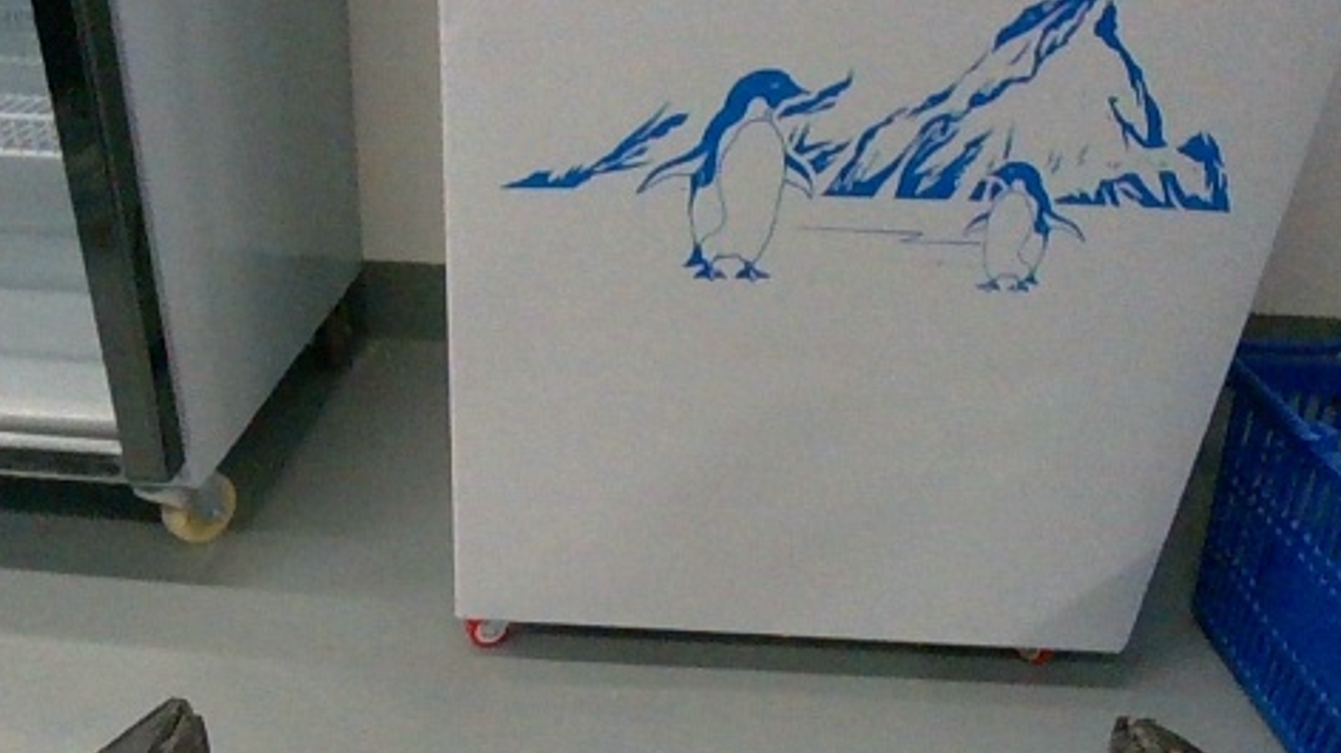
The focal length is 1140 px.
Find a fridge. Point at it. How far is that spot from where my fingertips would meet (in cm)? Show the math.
Where the fingertips would meet: at (652, 752), depth ≈ 10.2 cm
Fridge: at (839, 242), depth ≈ 67.3 cm
Ahead = object depth - fingertip depth = 67.3 - 10.2 = 57.1 cm
Right of the fingertips ≈ 16.1 cm
Down from the fingertips ≈ -18.2 cm
Straight-line distance = sqrt(ahead^2 + right^2 + down^2) = sqrt(57.1^2 + 16.1^2 + (-18.2)^2) = 62.1 cm
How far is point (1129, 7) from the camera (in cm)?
59.1
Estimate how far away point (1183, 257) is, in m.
0.66
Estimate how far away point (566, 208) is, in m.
0.67
